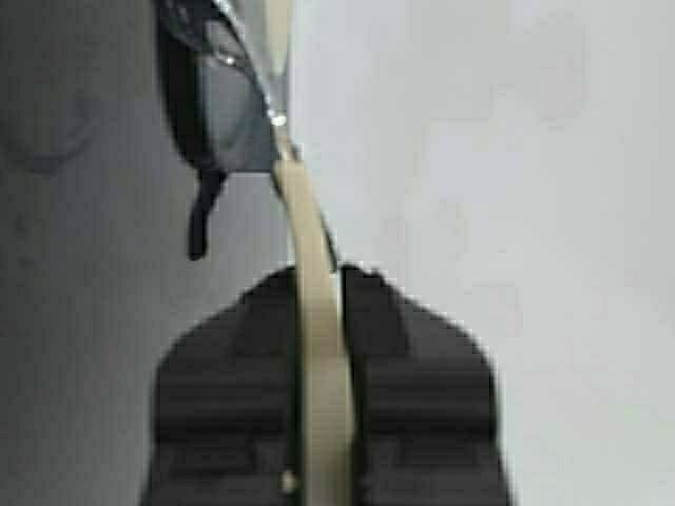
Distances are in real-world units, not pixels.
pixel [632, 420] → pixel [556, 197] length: 36.7 cm
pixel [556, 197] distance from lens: 78.7 cm
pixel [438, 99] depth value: 74.1 cm
